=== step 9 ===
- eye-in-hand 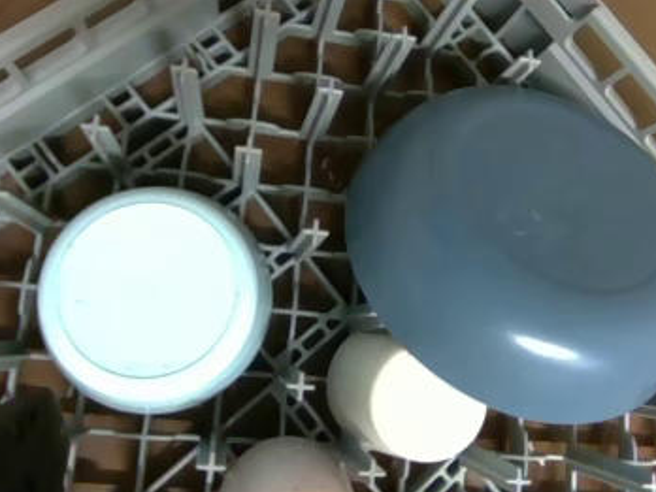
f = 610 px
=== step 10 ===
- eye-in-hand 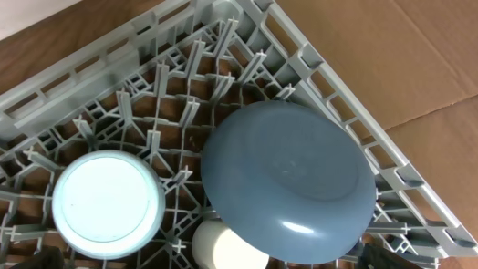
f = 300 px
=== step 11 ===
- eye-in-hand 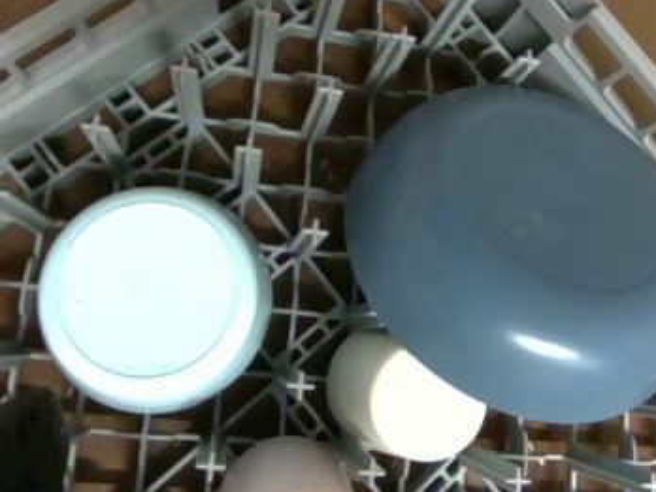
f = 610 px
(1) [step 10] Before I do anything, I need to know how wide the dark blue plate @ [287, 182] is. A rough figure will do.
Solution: That'd be about 7 inches.
